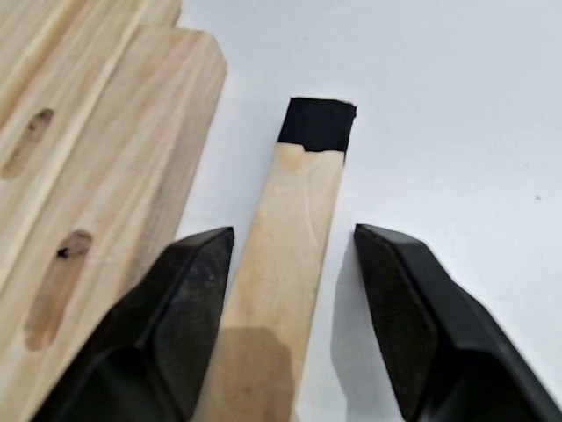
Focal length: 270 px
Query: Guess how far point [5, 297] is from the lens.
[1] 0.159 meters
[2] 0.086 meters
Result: [2] 0.086 meters
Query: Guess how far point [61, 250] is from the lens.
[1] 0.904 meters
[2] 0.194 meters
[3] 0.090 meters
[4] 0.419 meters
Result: [3] 0.090 meters
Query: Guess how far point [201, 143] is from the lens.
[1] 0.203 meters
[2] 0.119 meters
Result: [2] 0.119 meters
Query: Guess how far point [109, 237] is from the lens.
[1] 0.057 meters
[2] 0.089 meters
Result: [2] 0.089 meters
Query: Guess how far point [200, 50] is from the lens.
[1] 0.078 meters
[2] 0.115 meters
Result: [2] 0.115 meters
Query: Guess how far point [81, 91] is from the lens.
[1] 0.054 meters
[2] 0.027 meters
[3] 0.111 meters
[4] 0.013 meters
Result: [3] 0.111 meters
